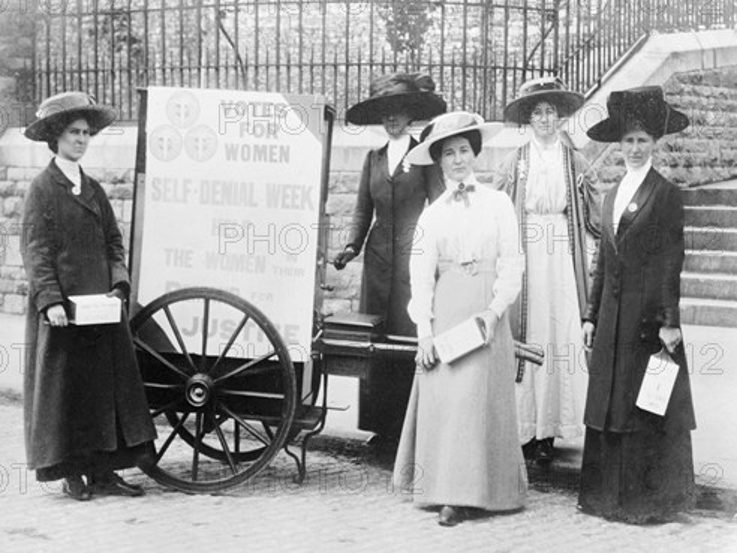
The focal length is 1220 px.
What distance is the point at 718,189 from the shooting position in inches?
467

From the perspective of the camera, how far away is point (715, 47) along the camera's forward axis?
12.4 m

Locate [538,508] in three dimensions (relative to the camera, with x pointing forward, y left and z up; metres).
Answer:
(5.97, -0.83, -1.13)

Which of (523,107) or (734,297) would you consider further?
(734,297)

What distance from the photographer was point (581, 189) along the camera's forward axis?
6.89 m

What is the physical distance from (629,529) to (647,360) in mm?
782

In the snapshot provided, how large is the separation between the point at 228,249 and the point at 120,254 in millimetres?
570

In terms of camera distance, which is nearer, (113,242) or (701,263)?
(113,242)

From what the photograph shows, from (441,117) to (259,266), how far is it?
47.8 inches

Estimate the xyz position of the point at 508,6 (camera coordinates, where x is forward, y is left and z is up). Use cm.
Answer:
(1085, -124, 239)

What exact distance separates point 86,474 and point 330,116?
219 centimetres

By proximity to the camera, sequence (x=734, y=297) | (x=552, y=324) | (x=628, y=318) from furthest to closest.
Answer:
1. (x=734, y=297)
2. (x=552, y=324)
3. (x=628, y=318)

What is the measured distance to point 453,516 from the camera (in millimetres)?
5626

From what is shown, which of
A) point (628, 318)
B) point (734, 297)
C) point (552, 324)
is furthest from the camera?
point (734, 297)

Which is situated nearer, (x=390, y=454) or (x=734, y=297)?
(x=390, y=454)

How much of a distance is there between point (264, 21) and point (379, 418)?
12582 mm

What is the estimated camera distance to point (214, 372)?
6297 mm

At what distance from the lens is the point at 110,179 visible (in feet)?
39.1

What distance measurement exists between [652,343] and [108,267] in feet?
8.97

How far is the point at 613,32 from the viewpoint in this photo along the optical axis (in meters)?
11.9

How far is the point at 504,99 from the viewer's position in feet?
34.2

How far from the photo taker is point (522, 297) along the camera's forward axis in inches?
269

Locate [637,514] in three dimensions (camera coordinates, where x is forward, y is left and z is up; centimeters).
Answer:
(569, -125, -111)
